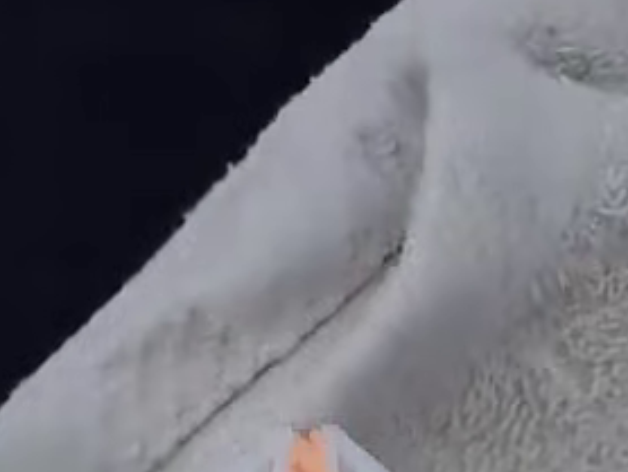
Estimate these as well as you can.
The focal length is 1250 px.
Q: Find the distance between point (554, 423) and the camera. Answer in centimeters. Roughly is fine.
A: approx. 15 centimeters
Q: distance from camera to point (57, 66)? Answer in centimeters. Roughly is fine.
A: approx. 25 centimeters
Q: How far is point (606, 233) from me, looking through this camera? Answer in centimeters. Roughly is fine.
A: approx. 15 centimeters
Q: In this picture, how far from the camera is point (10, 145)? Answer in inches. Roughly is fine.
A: approx. 10 inches
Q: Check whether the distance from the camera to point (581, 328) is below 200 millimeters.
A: yes
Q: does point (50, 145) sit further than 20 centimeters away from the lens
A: yes
